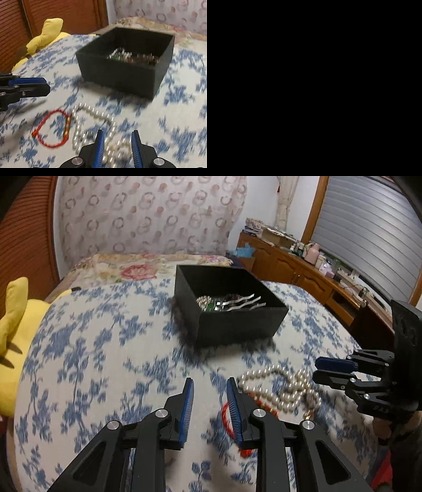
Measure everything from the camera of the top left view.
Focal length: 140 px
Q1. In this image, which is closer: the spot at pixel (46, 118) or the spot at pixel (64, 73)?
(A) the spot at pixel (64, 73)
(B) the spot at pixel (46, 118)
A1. (B)

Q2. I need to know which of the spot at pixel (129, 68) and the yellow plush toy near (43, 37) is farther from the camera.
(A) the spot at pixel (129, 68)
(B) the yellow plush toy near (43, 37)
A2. (B)

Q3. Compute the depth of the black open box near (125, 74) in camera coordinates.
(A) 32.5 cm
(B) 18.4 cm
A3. (B)

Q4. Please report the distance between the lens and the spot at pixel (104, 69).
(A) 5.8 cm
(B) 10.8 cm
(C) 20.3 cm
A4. (C)

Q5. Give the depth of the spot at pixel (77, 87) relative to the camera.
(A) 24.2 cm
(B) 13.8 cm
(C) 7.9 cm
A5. (A)

